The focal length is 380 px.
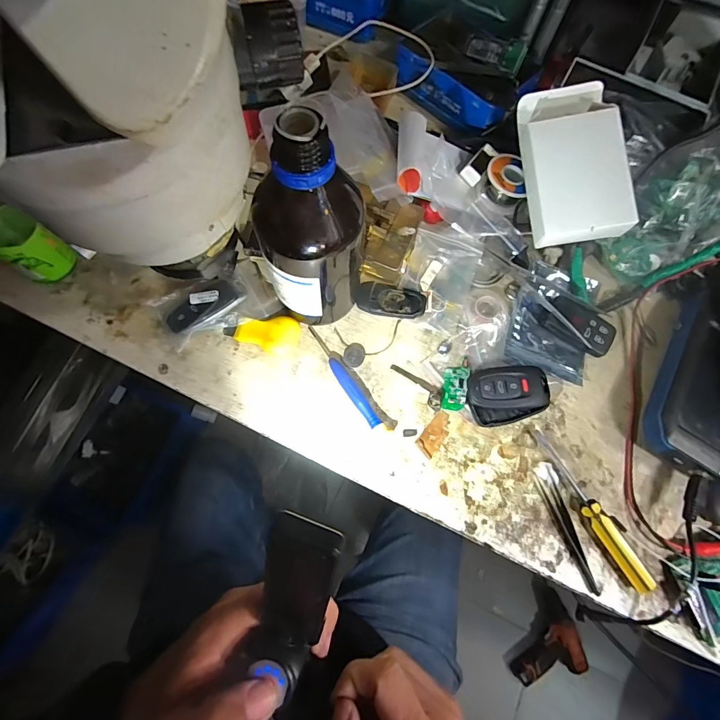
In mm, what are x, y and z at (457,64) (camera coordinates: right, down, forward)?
(107, -325, 423)

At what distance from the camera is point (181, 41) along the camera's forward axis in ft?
0.29

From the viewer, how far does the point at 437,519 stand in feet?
1.05

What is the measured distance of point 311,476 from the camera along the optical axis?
101.8 cm

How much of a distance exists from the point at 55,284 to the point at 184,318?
5.28 inches

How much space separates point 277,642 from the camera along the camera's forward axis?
20.1cm

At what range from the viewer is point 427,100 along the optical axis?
44.3 centimetres

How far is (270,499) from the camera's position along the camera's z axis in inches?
39.17

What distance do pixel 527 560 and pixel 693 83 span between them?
0.56 metres

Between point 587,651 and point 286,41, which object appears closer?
point 286,41

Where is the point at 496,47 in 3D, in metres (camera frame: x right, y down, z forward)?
(0.154, -0.354, 0.436)

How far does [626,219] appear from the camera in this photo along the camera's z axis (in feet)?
1.13

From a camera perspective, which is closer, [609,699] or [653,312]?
[653,312]

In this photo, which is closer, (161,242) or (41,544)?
(161,242)

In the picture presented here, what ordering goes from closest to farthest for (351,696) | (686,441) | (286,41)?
(286,41)
(351,696)
(686,441)

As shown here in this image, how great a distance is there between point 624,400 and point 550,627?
0.86 metres

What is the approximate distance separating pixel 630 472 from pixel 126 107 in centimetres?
41.2

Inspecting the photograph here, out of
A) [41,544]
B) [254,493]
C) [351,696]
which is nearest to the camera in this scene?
[351,696]

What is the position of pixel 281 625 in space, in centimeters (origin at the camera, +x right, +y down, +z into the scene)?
(-4.2, 14.1, 20.4)

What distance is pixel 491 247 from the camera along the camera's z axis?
0.39 metres

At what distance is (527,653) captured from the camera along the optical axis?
914mm

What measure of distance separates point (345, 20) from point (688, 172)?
416 millimetres

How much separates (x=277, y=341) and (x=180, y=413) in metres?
0.71
